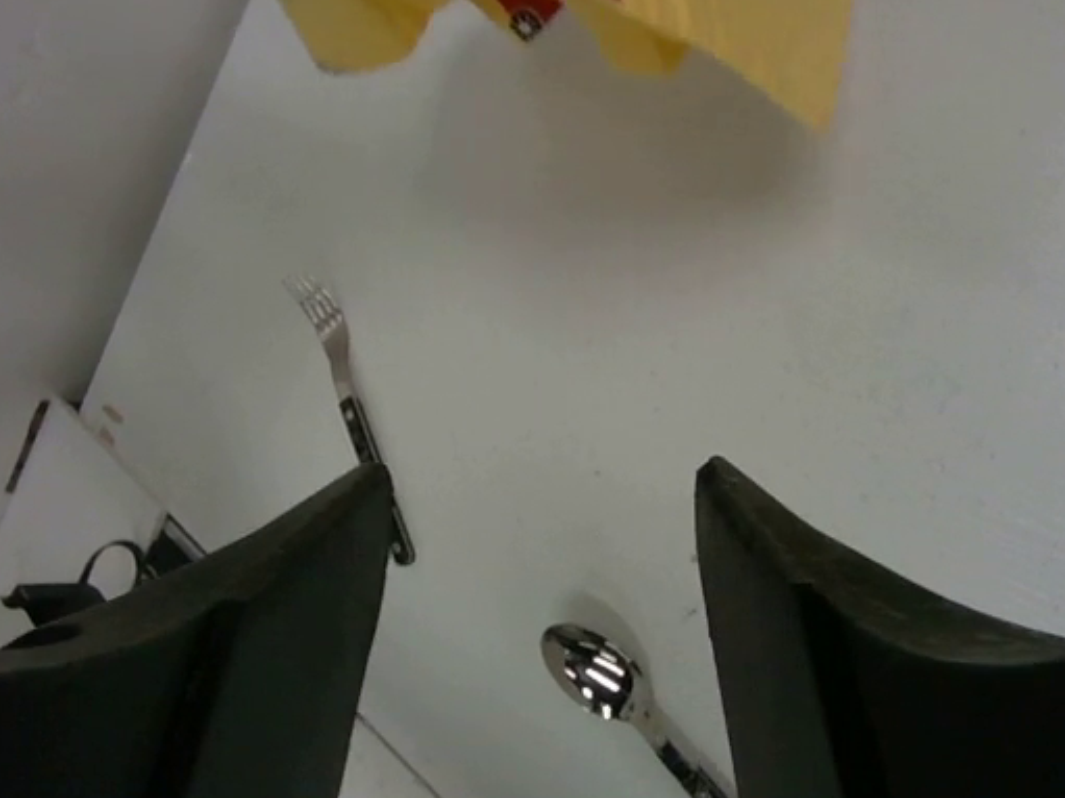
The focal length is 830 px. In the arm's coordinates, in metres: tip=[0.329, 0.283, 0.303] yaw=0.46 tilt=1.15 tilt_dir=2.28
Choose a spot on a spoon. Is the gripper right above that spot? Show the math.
Spoon: pixel (592, 669)
Spot straight below the gripper: (853, 514)
Offset right in the image ≈ -0.131 m
Offset up in the image ≈ -0.073 m
Image right, in the arm's axes = (cos(yaw), sin(yaw)) = (cos(0.46), sin(0.46)) = (0.896, 0.444)
Image up, in the arm's axes = (-sin(yaw), cos(yaw)) = (-0.444, 0.896)
Move = offset right · image right + offset up · image up = -0.131 · (0.896, 0.444) + (-0.073) · (-0.444, 0.896) = (-0.085, -0.124) m
Goal = tip + move = (0.329, 0.283) + (-0.085, -0.124) = (0.244, 0.159) m
Distance to move = √((-0.085)² + (-0.124)²) = 0.150 m
Lined up (within 0.02 m)? 0.150 ≥ 0.02, so no
